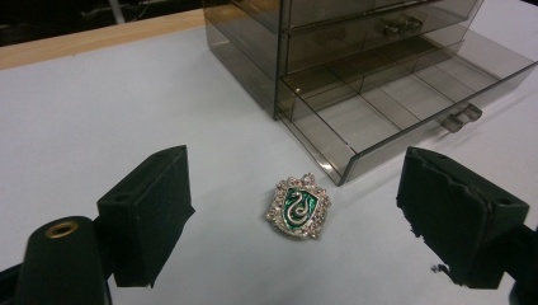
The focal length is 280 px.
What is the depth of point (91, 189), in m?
0.173
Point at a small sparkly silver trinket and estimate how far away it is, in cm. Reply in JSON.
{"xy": [296, 215], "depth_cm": 15.8}
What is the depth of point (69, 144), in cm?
19.7
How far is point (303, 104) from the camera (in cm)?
19.0
